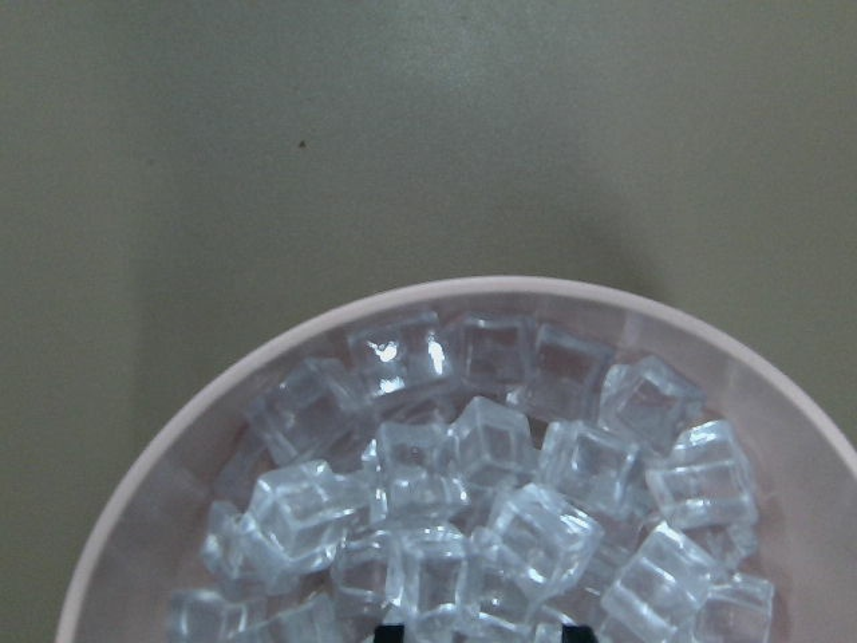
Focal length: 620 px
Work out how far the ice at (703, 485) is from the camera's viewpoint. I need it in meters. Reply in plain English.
The ice at (703, 485) is at a depth of 0.166 m.

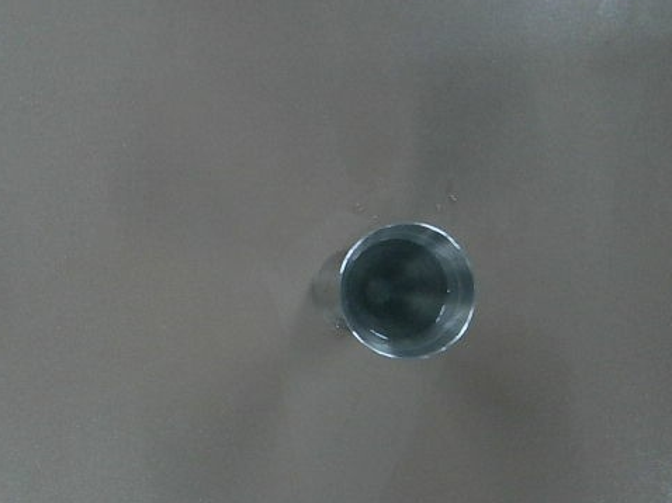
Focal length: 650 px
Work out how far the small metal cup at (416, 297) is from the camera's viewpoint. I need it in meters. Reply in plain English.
The small metal cup at (416, 297) is at a depth of 0.243 m.

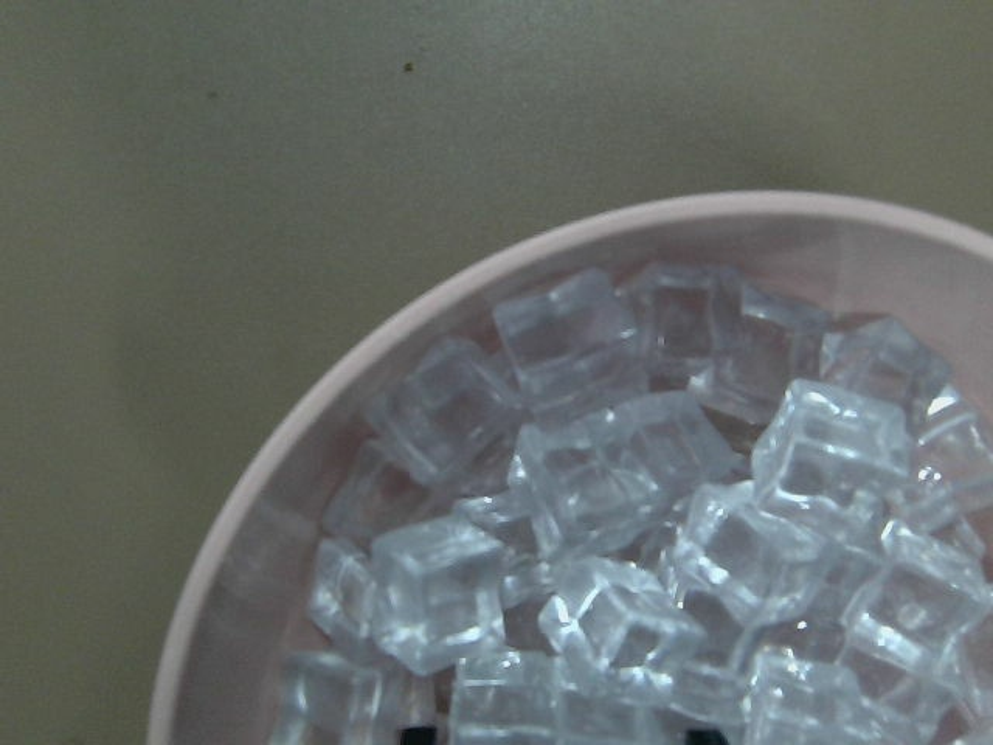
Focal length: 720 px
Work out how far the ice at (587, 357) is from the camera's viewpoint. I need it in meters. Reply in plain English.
The ice at (587, 357) is at a depth of 0.152 m.

